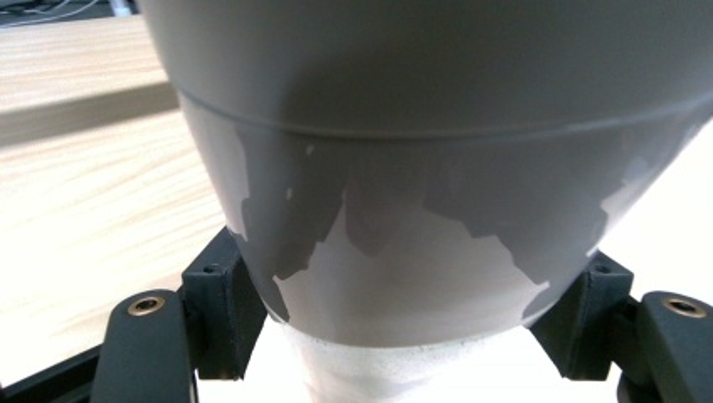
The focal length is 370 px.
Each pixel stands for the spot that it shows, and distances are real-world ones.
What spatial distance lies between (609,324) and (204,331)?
0.272ft

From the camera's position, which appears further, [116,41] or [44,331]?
[116,41]

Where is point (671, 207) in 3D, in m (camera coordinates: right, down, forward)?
(0.275, 0.005, 0.316)

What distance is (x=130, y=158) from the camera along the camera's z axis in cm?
26.2

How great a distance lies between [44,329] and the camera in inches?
7.30

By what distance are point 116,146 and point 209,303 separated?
25.2cm

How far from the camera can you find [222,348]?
0.08 meters

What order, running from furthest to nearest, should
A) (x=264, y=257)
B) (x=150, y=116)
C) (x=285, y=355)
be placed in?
(x=150, y=116) > (x=285, y=355) > (x=264, y=257)

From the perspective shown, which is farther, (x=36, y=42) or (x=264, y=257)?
(x=36, y=42)

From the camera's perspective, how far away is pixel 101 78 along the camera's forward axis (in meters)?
0.31

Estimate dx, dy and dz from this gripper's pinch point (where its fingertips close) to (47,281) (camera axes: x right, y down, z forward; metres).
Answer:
(-0.182, 0.037, 0.088)

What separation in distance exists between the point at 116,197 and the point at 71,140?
0.07 meters

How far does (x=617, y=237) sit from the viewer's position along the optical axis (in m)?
0.28

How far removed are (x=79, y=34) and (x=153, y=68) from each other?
3.82 inches

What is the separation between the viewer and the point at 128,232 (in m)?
0.23

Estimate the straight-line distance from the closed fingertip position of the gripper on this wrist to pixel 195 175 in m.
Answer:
0.19

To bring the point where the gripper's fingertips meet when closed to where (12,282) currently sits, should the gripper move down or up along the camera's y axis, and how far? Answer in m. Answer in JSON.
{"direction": "down", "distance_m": 0.037}

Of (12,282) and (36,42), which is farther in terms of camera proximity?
(36,42)

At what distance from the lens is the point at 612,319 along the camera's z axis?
7.3 centimetres

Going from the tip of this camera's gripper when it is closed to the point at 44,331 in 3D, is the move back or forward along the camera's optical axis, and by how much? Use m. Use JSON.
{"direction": "forward", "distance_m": 0.072}

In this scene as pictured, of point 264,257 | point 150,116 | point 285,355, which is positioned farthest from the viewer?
point 150,116

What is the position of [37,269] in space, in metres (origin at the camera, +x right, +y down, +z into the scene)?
(-0.181, 0.038, 0.205)

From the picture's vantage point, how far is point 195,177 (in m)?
0.26

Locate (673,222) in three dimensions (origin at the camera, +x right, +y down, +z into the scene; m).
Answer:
(0.266, 0.017, 0.304)

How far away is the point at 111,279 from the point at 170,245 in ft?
0.12

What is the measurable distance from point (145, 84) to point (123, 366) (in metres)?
0.33

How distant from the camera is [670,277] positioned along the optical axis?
10.44 inches
